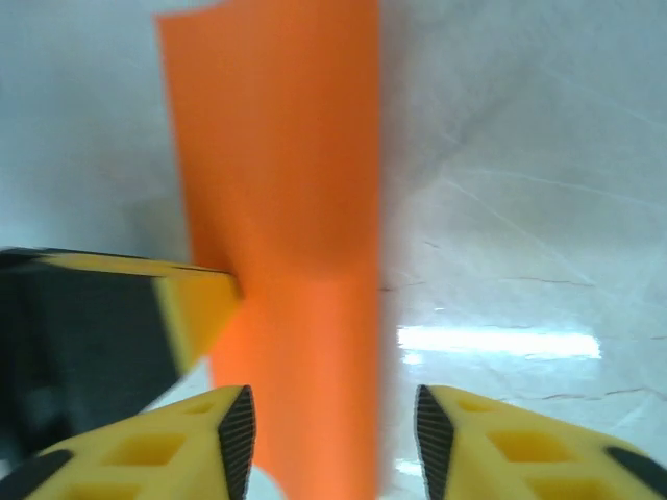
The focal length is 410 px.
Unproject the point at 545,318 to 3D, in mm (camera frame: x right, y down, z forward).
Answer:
(67, 21, 125)

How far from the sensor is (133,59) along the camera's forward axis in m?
0.149

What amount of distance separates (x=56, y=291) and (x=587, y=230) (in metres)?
0.151

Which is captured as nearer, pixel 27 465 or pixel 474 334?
pixel 27 465

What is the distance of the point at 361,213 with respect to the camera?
136mm

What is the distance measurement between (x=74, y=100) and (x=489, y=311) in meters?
0.178

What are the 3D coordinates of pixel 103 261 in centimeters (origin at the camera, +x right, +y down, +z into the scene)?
(-8.0, 0.4, 14.4)

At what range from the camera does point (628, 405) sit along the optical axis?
0.125 m

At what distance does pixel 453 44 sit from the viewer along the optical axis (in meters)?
0.110

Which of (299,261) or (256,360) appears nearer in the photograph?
(299,261)

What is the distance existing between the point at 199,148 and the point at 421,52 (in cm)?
8.4

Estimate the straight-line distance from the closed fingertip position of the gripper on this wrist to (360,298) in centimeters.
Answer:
5.8

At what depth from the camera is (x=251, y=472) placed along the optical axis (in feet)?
0.670

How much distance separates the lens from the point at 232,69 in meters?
0.135

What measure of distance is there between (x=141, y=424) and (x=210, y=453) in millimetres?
16

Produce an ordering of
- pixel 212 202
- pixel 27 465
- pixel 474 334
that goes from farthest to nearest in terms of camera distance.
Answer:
pixel 212 202, pixel 474 334, pixel 27 465

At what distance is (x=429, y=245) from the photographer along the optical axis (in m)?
0.131

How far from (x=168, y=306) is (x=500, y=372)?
0.366 feet

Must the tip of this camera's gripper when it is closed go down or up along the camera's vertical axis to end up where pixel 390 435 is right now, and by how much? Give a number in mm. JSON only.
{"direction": "down", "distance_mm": 39}

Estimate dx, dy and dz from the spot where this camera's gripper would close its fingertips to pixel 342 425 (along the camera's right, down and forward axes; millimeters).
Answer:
(4, 38, 78)

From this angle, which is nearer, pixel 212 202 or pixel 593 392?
pixel 593 392

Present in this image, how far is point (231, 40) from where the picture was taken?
0.132m

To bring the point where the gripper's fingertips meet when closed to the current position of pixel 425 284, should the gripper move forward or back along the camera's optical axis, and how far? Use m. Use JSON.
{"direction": "forward", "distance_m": 0.044}

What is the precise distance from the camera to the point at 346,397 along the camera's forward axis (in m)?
0.165

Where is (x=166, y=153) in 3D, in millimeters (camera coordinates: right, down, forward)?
(-63, -38, 157)

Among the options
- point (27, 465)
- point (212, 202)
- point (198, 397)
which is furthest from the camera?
point (212, 202)

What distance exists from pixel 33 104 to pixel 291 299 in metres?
0.140
